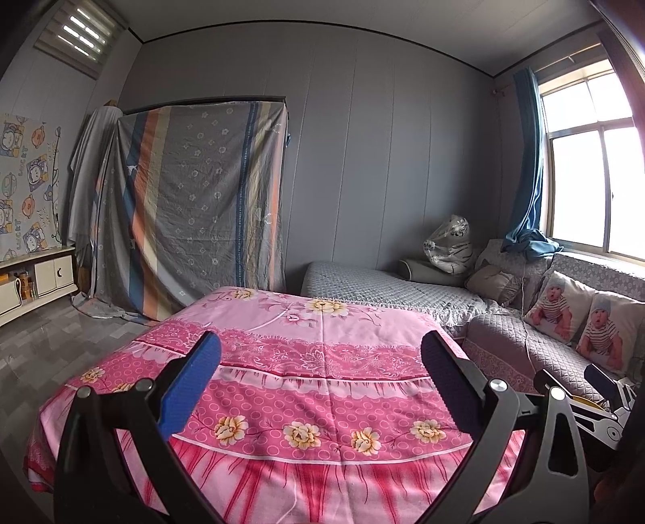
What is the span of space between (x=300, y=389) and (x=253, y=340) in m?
0.174

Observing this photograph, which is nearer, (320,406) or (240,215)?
(320,406)

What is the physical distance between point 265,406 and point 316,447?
98 mm

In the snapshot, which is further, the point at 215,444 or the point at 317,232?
the point at 317,232

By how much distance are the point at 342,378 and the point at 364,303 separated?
804mm

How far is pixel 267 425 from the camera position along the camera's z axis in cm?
26.0

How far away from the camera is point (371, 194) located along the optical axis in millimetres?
2054

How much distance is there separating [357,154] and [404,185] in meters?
0.501

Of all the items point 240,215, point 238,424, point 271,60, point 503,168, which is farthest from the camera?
point 503,168

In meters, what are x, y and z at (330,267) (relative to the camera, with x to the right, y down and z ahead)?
(0.060, 0.046, 1.928)

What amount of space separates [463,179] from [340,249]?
1.431 meters

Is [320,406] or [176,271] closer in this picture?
[320,406]

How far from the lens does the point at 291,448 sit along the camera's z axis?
0.229 m

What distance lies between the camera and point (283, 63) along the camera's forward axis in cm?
177.5

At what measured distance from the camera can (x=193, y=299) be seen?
1.550m

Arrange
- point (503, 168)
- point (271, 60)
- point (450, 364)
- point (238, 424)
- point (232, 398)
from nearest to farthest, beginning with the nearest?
1. point (450, 364)
2. point (238, 424)
3. point (232, 398)
4. point (271, 60)
5. point (503, 168)

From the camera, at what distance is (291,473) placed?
7.48 inches

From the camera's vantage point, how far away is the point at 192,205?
1460 mm

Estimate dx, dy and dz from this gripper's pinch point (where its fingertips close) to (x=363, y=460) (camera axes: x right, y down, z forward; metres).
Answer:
(0.047, 0.194, 0.084)

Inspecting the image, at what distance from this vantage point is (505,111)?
1814mm

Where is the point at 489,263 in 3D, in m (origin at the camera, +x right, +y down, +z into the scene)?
(1.433, 0.013, 1.782)

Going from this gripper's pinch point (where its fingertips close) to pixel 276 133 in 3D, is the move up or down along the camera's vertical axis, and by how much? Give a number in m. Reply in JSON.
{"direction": "up", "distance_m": 0.866}

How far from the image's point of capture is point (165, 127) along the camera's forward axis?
52.72 inches

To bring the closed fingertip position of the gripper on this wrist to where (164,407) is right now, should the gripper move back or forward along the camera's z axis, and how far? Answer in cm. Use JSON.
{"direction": "back", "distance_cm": 7.2}

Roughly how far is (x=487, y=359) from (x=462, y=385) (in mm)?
1240

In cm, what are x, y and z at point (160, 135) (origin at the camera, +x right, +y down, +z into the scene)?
(-118.4, -92.3, 134.4)

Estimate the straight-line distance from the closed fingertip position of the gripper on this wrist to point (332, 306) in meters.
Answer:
0.613
